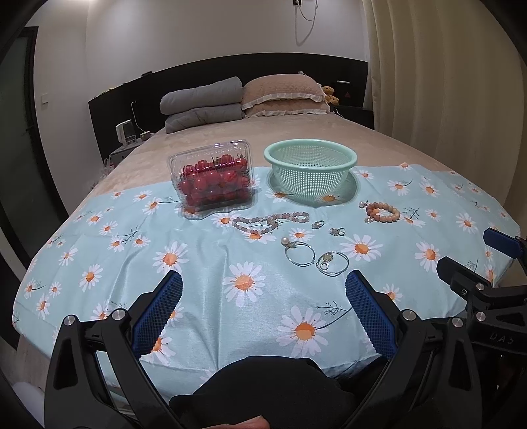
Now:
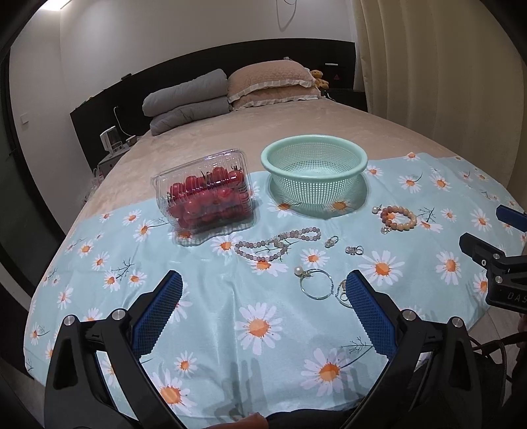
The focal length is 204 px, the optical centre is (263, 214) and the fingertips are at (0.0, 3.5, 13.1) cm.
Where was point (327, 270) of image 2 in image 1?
[311, 244]
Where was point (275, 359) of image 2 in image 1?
[255, 312]
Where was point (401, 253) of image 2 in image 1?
[380, 238]
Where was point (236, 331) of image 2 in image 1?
[224, 286]
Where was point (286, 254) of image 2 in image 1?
[276, 229]
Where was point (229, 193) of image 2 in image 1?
[233, 177]
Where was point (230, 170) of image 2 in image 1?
[236, 158]
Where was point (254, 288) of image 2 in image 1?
[245, 252]
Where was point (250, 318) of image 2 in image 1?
[237, 274]
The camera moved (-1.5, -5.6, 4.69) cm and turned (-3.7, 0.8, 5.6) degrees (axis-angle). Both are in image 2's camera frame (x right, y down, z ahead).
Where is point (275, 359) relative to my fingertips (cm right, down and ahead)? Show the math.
Match in image 1: (255, 312)
Lens distortion: too large to triangulate
Depth: about 18.0 cm
Right of the camera: about 1.4 cm
Down from the camera: about 15.7 cm
From the fingertips = (right, down, depth) - fingertips = (1.4, 15.7, 18.0) - (0.0, 3.5, 13.1) = (1.4, 12.2, 4.9) cm
Between the fingers? no
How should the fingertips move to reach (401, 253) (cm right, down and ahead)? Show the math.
Match in image 1: (380, 238)
Lens distortion: too large to triangulate
Depth: about 24.9 cm
Right of the camera: about 20.6 cm
Down from the camera: about 5.9 cm
From the fingertips = (right, down, depth) - fingertips = (20.6, 5.9, 24.9) - (0.0, 3.5, 13.1) = (20.6, 2.4, 11.8) cm
Between the fingers? no
